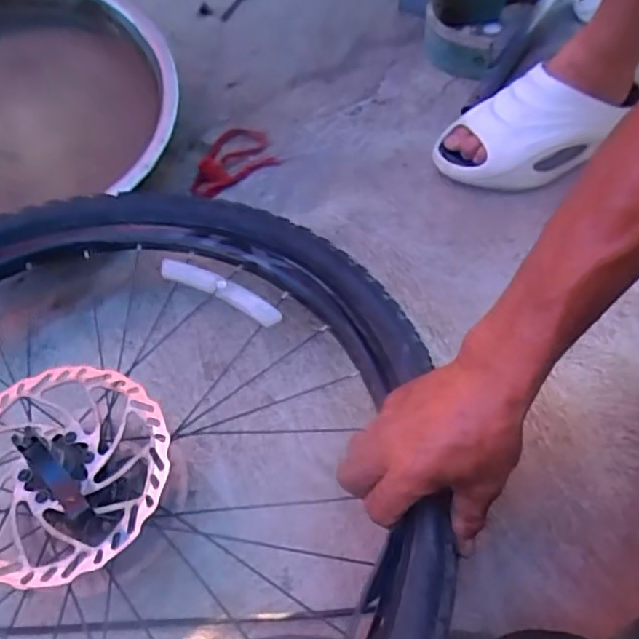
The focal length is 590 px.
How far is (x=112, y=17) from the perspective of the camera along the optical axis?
0.76m

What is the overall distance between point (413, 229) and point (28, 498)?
0.47 metres

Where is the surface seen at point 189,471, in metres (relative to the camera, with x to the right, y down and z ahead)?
(-0.121, 0.141, 0.544)

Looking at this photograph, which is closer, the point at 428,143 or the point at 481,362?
the point at 481,362

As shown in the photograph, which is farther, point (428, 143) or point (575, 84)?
point (428, 143)

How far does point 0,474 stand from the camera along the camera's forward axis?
1.356 feet

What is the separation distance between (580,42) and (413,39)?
328 millimetres

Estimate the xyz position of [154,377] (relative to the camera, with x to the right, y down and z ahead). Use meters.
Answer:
(-0.170, 0.060, 0.604)

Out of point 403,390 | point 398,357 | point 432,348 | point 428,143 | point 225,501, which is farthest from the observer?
point 428,143

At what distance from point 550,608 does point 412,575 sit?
19.8cm

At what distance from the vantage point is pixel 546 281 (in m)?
0.34

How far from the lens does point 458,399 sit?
1.218 ft

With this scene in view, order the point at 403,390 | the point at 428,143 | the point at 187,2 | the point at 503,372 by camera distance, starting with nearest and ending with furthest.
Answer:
the point at 503,372
the point at 403,390
the point at 428,143
the point at 187,2

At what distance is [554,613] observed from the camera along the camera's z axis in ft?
1.61

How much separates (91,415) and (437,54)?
0.67 meters

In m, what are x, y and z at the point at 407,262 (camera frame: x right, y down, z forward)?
(0.100, -0.064, 0.659)

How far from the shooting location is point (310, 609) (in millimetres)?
491

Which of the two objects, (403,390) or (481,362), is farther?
(403,390)

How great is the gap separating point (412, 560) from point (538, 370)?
147 millimetres

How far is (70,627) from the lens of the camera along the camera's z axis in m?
0.48

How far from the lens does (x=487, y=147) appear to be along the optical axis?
0.68 meters

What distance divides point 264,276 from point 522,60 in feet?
1.77

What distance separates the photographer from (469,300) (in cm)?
62.5
